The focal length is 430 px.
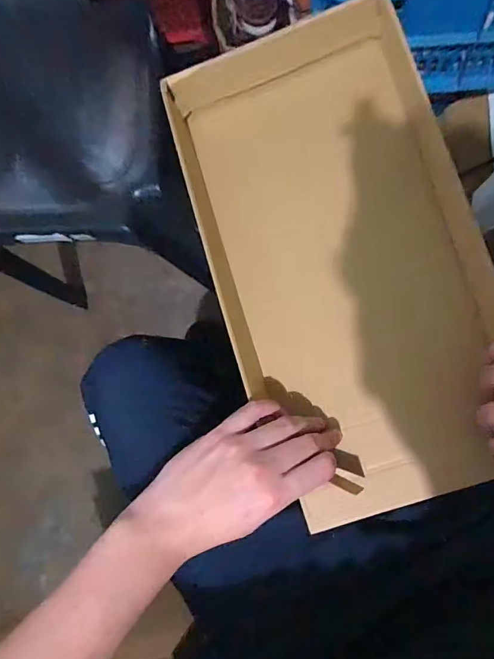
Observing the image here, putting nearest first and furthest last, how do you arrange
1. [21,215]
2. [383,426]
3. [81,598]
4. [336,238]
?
1. [81,598]
2. [383,426]
3. [336,238]
4. [21,215]

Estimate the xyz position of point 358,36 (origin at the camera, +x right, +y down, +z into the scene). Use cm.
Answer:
(10.6, -25.3, 43.5)

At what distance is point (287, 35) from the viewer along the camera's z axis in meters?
0.431

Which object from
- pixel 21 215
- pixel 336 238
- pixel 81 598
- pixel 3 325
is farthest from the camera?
pixel 3 325

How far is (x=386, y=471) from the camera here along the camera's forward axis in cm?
36.4

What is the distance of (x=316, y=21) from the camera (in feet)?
1.404

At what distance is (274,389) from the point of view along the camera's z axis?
0.397 meters

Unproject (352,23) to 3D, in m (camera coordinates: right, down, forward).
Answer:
(0.099, -0.260, 0.430)

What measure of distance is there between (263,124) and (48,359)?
2.824 feet

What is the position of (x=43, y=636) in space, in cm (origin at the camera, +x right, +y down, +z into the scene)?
(-12.1, 18.6, 24.7)

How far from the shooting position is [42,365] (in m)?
1.103

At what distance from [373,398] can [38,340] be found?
932 mm

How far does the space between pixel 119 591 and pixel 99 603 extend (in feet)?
0.046

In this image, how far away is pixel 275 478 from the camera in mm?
303

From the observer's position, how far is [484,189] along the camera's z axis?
78.1 cm

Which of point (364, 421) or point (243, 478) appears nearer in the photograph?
point (243, 478)

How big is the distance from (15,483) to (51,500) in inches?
4.08

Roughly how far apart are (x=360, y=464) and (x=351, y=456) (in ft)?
0.036

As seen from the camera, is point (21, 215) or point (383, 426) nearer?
point (383, 426)

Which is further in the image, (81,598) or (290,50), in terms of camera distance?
(290,50)

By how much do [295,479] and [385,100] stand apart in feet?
1.163

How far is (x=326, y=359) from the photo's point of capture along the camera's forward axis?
0.413 meters

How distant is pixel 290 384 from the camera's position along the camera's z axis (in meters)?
0.423
